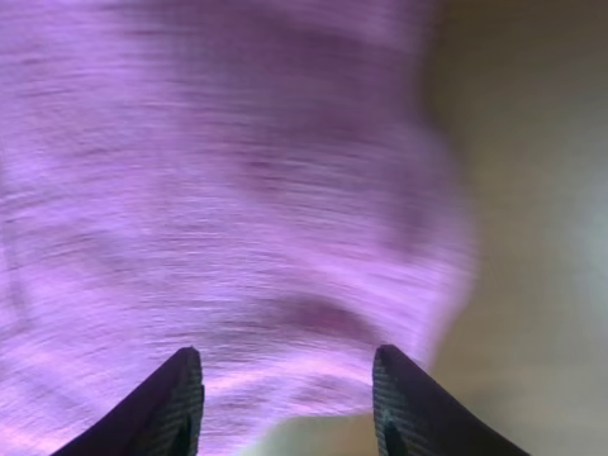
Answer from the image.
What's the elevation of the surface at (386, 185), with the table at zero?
0.0 cm
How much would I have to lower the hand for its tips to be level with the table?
6.0 cm
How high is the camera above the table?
12.5 cm
